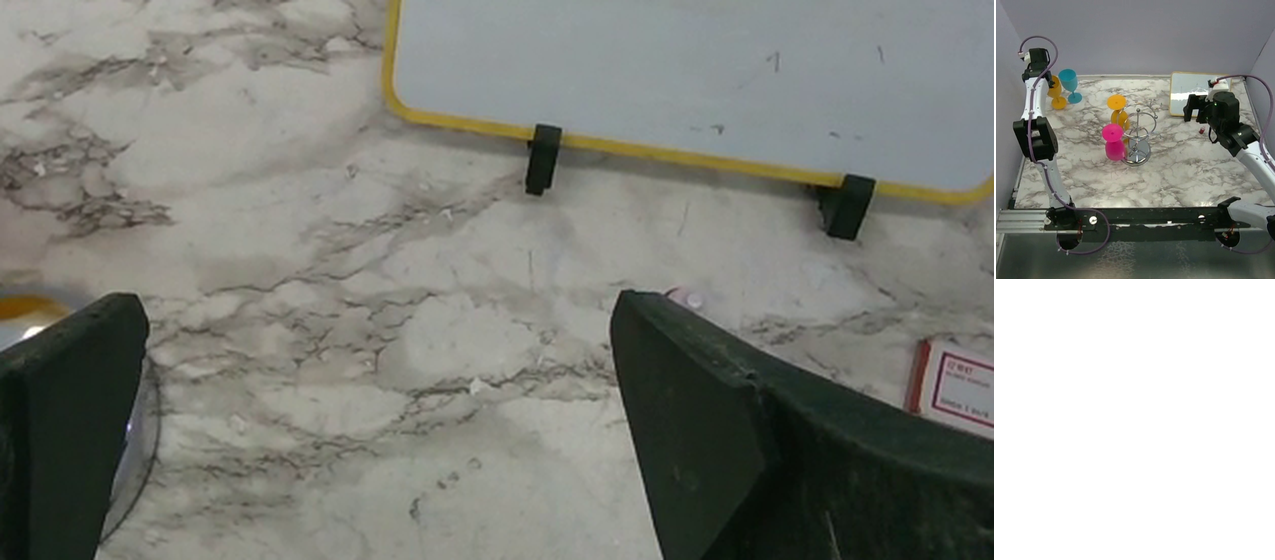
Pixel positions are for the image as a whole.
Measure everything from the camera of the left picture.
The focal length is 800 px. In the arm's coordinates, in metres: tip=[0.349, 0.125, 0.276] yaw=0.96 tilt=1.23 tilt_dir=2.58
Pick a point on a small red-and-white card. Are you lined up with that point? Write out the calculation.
Small red-and-white card: at (983, 390)
Spot straight below the gripper: (461, 421)
Gap right in the image ~ 0.238 m
Gap up in the image ~ 0.008 m
Image right, in the arm's axes = (cos(yaw), sin(yaw)) = (cos(0.96), sin(0.96)) = (0.574, 0.819)
Image up, in the arm's axes = (-sin(yaw), cos(yaw)) = (-0.819, 0.574)
Move = gap right * image right + gap up * image up = 0.238 * (0.574, 0.819) + 0.008 * (-0.819, 0.574) = (0.130, 0.200) m
New position = tip + move = (0.349, 0.125) + (0.130, 0.200) = (0.479, 0.325) m
Length of the move = sqrt(0.130**2 + 0.200**2) = 0.239 m
Lined up (within 0.02 m)? 0.239 >= 0.02, so no
